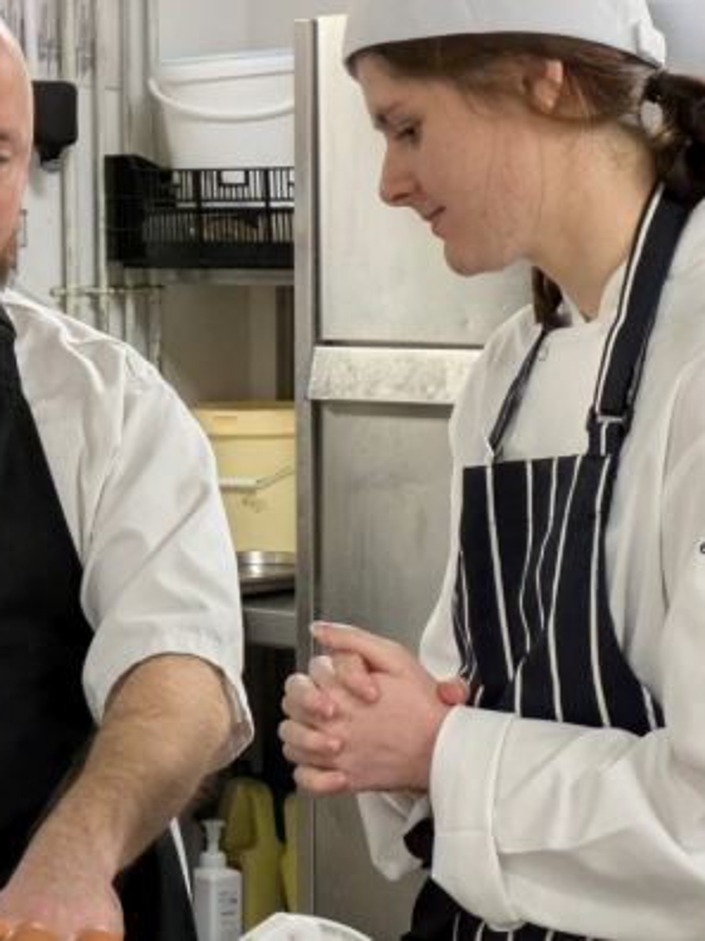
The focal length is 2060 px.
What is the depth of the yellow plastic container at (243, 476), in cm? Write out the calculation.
Opposite edges: (244, 403), (244, 552)
Actual size: about 30.4 cm
Size in the image = 552 - 403 = 149 px
Depth = focal length * actual size / size in the image = 2060 * 30.4 / 149 = 420.3 cm
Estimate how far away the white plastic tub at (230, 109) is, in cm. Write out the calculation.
Opposite edges: (147, 85), (295, 86)
Actual size: about 30.3 cm
Size in the image = sqrt((295 - 147)^2 + (86 - 85)^2) = 148 px
Depth = focal length * actual size / size in the image = 2060 * 30.3 / 148 = 421.7 cm
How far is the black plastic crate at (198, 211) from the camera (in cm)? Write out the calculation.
Opposite edges: (105, 211), (294, 214)
Actual size: about 39.2 cm
Size in the image = sqrt((294 - 105)^2 + (214 - 211)^2) = 189 px
Depth = focal length * actual size / size in the image = 2060 * 39.2 / 189 = 427.3 cm
